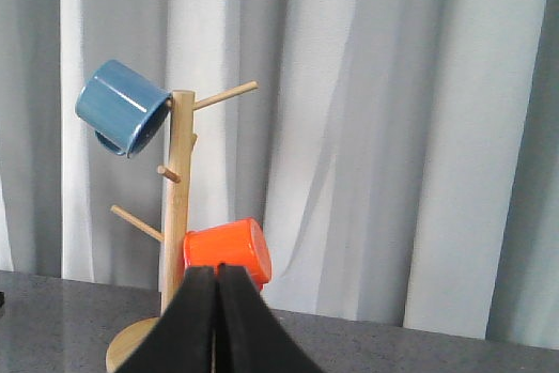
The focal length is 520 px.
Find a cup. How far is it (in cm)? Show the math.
Position in the image: (121, 104)
Edge pixels: (84, 87), (155, 130)
Apparent size = √((155 − 84)² + (130 − 87)²) = 83 px
Real size ≈ 7.7 cm
Distance from the camera = focal length × real size ÷ apparent size = 520 × 7.7 ÷ 83 = 48.2 cm
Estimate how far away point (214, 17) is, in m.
0.592
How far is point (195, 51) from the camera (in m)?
0.609
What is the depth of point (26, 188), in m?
0.721
